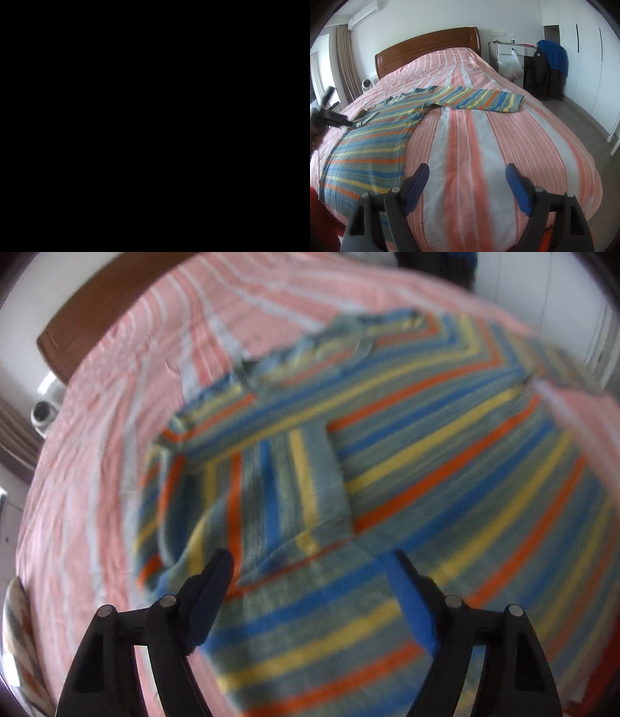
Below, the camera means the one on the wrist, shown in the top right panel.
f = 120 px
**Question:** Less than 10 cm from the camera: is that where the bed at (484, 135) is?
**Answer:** No

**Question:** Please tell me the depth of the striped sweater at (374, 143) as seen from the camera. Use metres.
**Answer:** Around 0.214 m

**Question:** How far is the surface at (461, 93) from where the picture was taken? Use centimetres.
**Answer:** Around 36.4 cm

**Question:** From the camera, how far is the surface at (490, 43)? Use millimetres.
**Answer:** Around 1534 mm

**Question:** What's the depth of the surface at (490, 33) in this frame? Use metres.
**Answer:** Around 1.452 m

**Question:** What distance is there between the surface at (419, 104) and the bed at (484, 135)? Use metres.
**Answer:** Around 0.250 m

